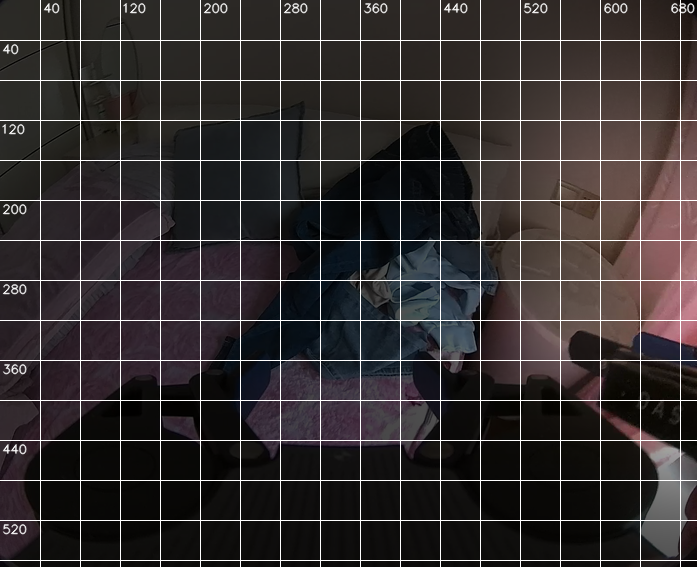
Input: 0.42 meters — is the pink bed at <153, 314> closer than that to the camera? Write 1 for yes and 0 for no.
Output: 0
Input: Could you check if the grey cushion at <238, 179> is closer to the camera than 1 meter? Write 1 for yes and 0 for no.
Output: 1
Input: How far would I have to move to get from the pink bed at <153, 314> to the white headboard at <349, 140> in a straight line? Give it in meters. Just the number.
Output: 0.716
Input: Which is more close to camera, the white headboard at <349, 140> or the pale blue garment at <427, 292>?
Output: pale blue garment
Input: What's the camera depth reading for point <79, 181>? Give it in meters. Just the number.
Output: 0.741
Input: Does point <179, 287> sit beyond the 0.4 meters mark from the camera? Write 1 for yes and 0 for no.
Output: 1
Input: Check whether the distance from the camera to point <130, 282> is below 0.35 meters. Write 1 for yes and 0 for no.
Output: 0
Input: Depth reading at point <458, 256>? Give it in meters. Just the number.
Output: 0.715
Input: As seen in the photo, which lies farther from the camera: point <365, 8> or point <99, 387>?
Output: point <365, 8>
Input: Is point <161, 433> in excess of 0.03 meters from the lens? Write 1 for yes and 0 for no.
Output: 1
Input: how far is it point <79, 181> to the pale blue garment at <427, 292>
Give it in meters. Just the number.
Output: 1.065
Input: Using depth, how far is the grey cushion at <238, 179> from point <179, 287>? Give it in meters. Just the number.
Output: 0.339
